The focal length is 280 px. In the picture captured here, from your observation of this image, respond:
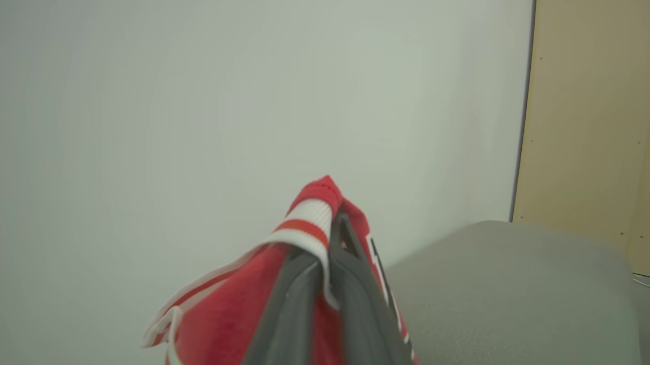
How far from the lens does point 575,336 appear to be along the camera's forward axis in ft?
1.567

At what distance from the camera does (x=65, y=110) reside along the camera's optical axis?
342 millimetres

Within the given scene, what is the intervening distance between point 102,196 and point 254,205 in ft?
0.783

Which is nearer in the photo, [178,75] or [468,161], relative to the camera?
[178,75]

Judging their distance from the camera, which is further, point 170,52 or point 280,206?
point 280,206

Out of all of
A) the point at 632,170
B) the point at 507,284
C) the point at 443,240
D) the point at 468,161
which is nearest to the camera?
the point at 507,284

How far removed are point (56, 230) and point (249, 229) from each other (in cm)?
28.0

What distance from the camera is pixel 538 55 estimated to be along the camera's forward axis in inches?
57.95

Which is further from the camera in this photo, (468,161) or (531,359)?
(468,161)

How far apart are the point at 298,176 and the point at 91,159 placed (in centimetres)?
34.8

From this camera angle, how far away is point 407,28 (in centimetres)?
77.3

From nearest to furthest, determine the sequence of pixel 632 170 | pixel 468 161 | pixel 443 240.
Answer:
pixel 443 240 < pixel 468 161 < pixel 632 170

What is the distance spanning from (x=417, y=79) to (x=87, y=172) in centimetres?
82.7

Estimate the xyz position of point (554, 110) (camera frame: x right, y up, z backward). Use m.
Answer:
(1.309, 0.413, -1.503)

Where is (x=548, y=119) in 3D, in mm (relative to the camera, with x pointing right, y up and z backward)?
(1297, 367, -1532)

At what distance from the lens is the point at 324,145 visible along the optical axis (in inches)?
24.97

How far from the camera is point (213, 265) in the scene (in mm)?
502

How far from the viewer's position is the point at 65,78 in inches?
13.27

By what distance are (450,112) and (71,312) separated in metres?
1.126

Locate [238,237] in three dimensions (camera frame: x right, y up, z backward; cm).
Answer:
(-16.2, -10.4, -52.7)

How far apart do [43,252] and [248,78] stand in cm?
39.1

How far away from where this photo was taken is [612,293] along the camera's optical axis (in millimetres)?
625

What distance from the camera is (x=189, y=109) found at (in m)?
0.440
